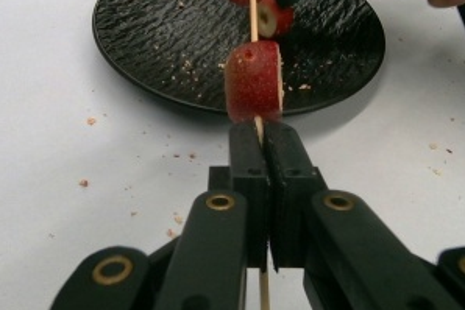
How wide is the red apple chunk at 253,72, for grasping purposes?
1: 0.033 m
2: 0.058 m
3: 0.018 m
3: 0.018 m
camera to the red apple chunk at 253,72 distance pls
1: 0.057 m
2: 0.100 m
2: 0.100 m
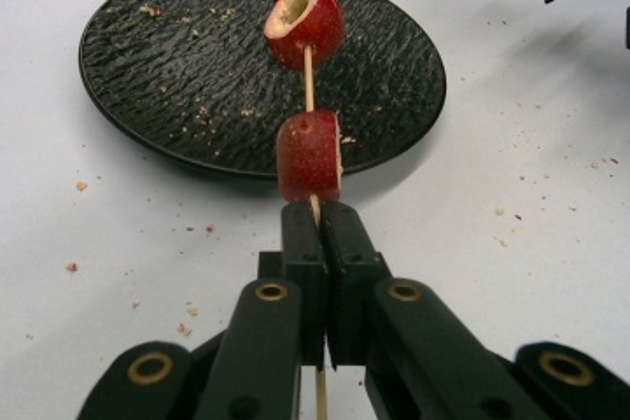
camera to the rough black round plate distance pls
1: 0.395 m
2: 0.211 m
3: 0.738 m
2: 0.211 m
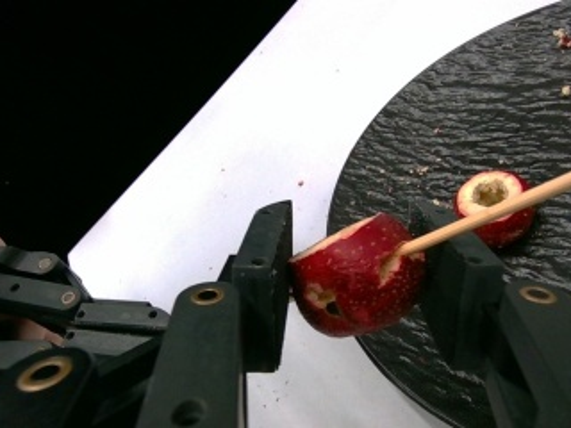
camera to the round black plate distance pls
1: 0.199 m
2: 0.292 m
1: 0.199 m
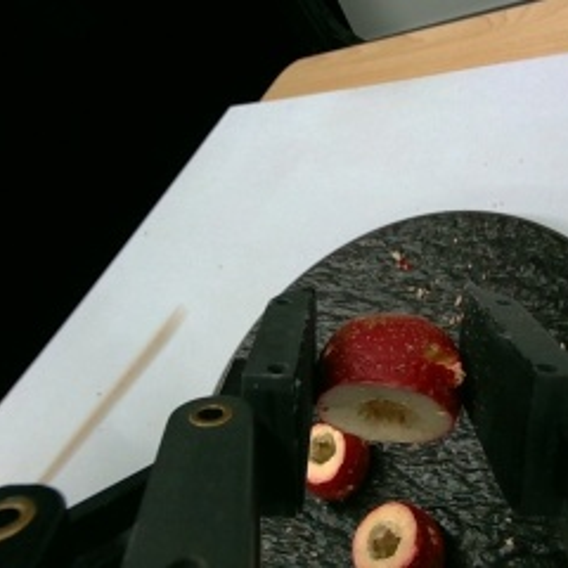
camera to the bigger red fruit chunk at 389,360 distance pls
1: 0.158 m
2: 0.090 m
2: 0.090 m
